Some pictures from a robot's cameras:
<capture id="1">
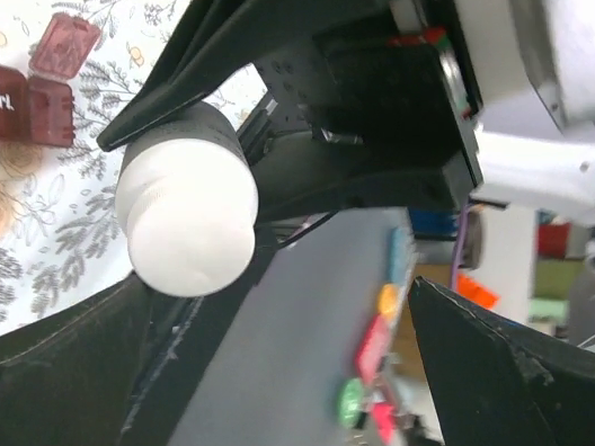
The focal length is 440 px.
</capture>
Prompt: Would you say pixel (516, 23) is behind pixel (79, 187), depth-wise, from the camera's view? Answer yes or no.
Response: No.

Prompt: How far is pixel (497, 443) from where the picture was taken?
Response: ~3.5 inches.

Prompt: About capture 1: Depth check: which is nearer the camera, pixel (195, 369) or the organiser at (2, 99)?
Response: The organiser at (2, 99).

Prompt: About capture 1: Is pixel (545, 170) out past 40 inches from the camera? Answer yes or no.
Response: No.

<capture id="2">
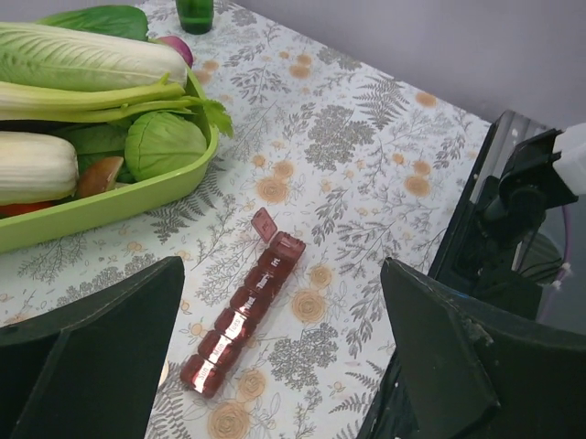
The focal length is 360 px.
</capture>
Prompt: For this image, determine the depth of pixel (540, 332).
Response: ~2.9 inches.

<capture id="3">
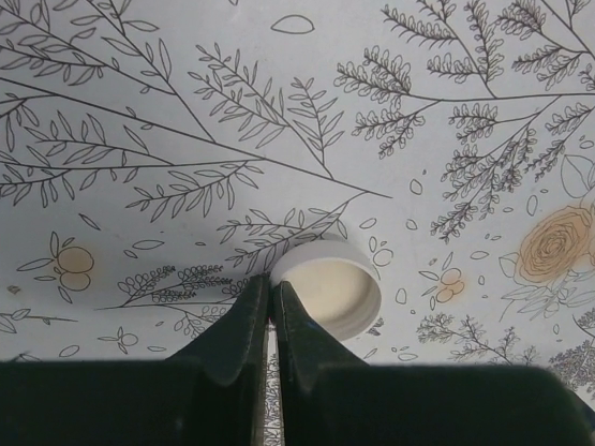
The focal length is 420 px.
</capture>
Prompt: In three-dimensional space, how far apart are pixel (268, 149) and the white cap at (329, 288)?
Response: ~2.2 inches.

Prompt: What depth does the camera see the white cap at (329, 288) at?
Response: ~6.0 inches.

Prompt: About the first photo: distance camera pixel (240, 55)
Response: ~5.7 inches.

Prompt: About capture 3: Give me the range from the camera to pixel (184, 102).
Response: ~4.4 inches.

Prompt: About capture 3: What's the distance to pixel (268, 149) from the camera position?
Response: ~5.0 inches.

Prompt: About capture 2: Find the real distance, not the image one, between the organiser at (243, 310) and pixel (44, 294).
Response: ~8.6 inches.

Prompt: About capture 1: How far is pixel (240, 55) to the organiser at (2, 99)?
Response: ~6.3 inches.

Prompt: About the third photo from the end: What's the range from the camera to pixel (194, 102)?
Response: ~6.2 inches.

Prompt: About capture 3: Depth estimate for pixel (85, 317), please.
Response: ~5.3 inches.

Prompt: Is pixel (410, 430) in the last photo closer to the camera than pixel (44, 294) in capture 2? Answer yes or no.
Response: Yes.

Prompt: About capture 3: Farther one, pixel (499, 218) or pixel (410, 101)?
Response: Pixel (499, 218).

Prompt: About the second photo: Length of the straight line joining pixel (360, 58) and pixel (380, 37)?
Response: ~2.3 inches.

